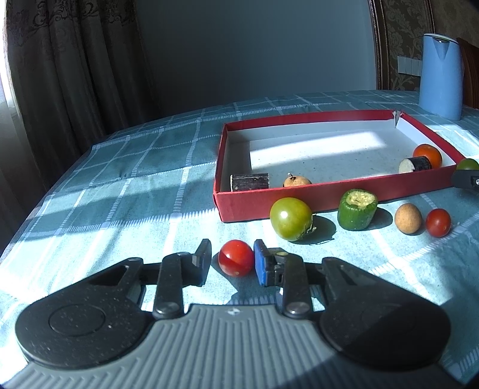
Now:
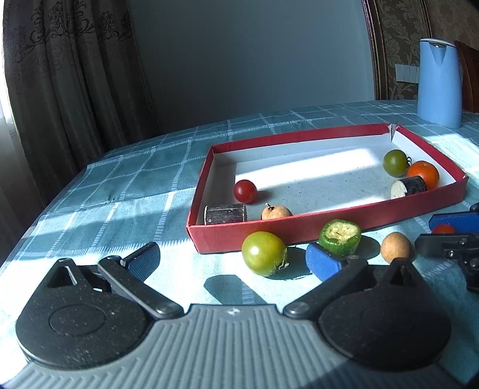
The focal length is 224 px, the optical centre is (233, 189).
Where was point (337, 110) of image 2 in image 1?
[341, 97]
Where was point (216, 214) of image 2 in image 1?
[242, 182]
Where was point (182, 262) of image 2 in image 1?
[206, 231]
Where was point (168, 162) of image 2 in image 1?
[178, 140]
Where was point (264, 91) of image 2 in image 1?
[266, 77]
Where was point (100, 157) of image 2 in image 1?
[104, 138]
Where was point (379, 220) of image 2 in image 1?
[390, 193]
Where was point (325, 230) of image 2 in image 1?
[345, 197]
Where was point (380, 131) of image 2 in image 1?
[385, 117]
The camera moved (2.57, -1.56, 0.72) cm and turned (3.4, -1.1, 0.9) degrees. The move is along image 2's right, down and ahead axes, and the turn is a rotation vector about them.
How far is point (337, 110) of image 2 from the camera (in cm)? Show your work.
In image 1: (341, 97)
Lens distortion: too large to triangulate
Depth by eye ≈ 53.7 cm
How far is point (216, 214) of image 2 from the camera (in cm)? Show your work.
In image 1: (242, 182)
Lens distortion: small
Corrected for the turn = (242, 182) rotated by (-3.4, 1.1, -0.9) degrees = (246, 195)
Parallax in x = 246 - 216 = 30 px
Pixels from centre = 246 - 233 = 13 px
Depth = (focal length × move right - pixels from centre × move ahead) / parallax = (224 × 2.57 - 13 × 0.72) / 30 = (575.68 - 9.36) / 30 = 566.32 / 30 = 18.9 cm
